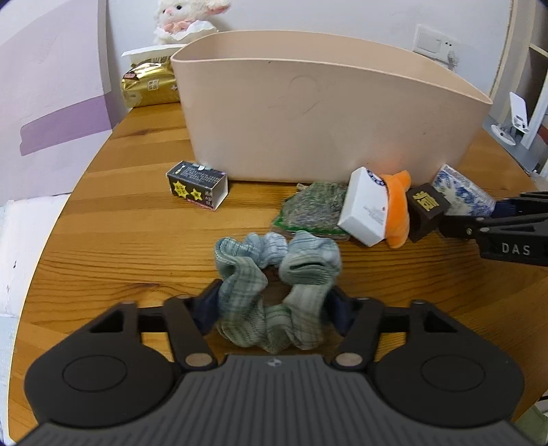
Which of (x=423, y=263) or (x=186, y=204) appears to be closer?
(x=423, y=263)

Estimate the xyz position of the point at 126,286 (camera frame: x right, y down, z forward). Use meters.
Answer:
(-0.107, 0.045, 0.159)

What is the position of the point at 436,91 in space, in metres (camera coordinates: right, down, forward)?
(0.115, -0.094, 0.136)

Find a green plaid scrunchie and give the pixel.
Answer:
(277,288)

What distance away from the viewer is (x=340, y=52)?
278 mm

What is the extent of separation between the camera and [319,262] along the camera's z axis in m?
0.14

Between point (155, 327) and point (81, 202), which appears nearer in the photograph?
point (155, 327)

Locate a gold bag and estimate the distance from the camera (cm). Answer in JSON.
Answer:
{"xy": [148, 85], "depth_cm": 33.3}

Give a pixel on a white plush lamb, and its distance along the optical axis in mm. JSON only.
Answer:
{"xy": [187, 20], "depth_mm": 344}

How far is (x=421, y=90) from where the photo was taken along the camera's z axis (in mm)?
138

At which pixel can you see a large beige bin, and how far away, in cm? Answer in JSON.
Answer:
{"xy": [319, 120], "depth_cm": 16.6}

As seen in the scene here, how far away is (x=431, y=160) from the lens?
0.627ft

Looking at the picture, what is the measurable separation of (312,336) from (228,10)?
615mm

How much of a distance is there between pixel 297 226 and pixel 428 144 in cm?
13.0

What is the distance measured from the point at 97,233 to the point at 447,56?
0.87 meters

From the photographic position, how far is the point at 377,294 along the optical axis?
0.16m

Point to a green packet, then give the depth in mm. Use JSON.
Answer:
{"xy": [315, 209], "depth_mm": 174}

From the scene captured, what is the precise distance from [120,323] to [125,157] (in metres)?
0.25

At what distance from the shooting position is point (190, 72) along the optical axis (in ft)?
0.46

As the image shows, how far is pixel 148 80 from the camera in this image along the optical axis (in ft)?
1.09

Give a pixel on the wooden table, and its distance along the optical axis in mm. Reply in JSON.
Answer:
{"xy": [137, 246], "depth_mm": 182}

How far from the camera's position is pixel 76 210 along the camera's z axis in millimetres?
206
